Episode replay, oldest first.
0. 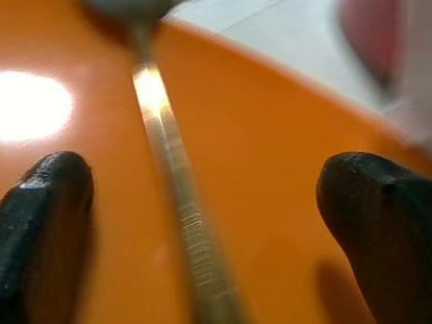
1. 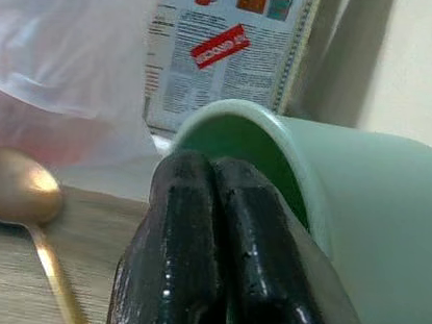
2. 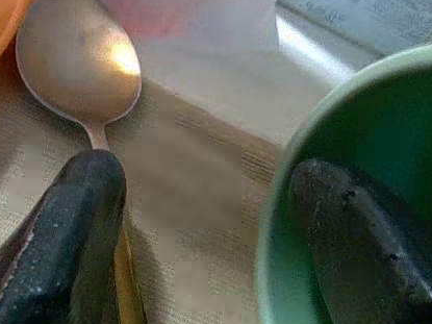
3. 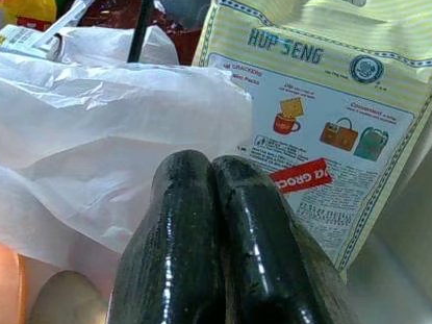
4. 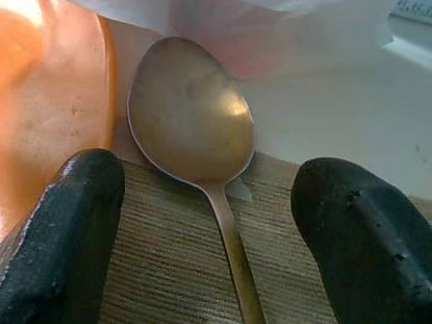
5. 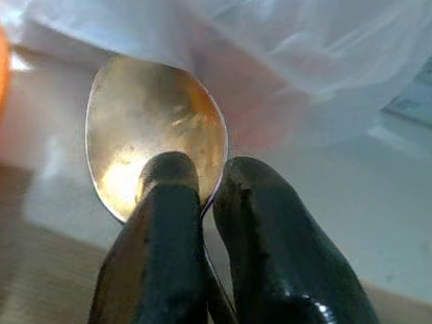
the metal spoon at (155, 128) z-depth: 5 in.
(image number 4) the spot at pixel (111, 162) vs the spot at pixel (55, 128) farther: The spot at pixel (55, 128).
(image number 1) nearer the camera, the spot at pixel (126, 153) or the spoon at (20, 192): The spoon at (20, 192).
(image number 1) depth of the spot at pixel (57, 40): 8 in.
